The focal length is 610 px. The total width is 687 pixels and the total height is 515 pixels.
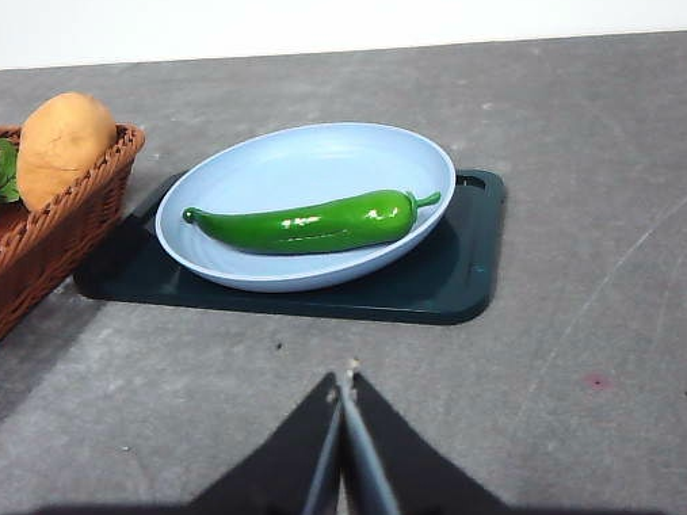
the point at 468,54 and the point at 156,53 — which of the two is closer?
the point at 468,54

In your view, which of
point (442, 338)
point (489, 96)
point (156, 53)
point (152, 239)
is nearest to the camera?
point (442, 338)

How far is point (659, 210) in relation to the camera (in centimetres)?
38.2

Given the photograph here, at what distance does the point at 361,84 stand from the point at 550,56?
0.648 ft

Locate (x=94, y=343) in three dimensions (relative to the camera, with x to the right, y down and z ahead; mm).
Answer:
(-142, 49, 348)

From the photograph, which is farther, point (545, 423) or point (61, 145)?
point (61, 145)

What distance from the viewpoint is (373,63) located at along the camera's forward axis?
0.703m

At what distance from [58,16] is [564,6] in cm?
63.0

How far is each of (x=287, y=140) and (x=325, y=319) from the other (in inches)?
7.52

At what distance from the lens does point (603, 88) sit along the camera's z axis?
548mm

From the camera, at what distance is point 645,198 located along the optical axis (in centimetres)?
39.6

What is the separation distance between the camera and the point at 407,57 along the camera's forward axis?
0.701 meters

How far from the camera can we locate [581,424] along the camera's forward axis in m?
0.260

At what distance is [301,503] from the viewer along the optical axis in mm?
78

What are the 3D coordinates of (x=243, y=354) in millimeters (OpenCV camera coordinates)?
(-54, 52, 325)

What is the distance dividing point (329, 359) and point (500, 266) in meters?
0.119

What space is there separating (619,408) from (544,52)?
486mm

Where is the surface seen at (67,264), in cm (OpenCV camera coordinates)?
(-17.8, 0.5, 39.5)

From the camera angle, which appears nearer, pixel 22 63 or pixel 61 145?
pixel 61 145

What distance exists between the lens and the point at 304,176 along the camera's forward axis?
1.521 feet

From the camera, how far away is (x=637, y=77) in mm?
558

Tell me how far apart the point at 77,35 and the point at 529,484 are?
81.8 cm

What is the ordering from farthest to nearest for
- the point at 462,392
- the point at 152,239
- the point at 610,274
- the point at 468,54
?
the point at 468,54 → the point at 152,239 → the point at 610,274 → the point at 462,392
